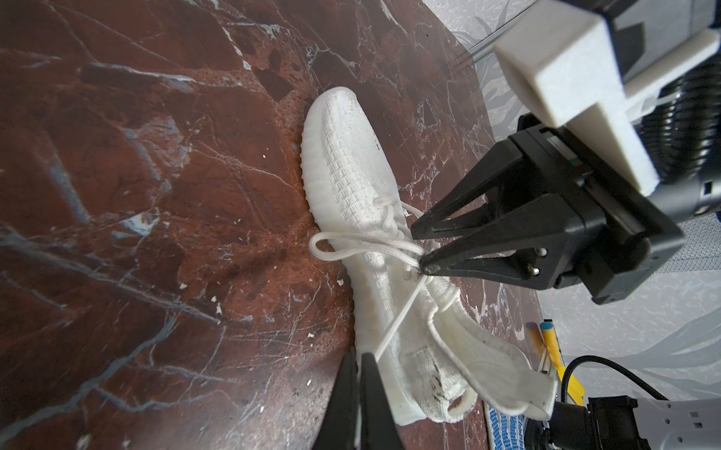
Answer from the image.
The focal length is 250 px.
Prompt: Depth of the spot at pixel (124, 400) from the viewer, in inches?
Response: Approximately 4.0 in

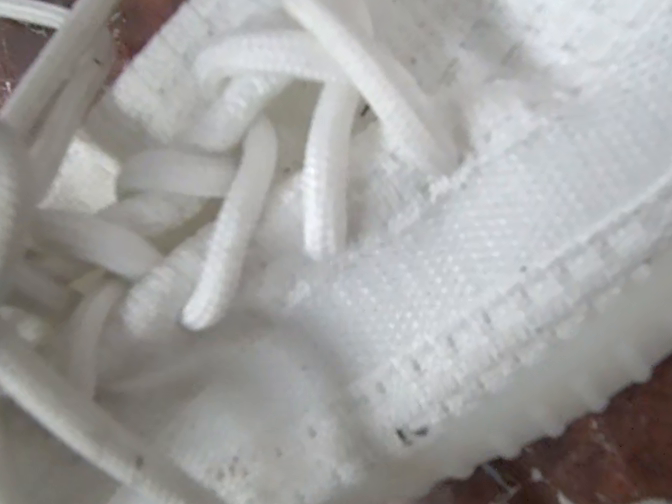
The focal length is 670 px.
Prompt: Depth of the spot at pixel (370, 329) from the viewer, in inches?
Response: Approximately 3.9 in

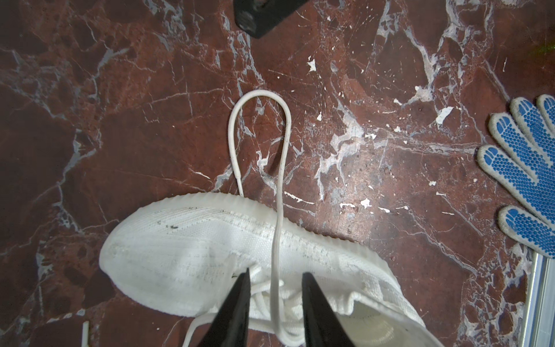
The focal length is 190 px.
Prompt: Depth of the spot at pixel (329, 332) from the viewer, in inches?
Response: Approximately 2.4 in

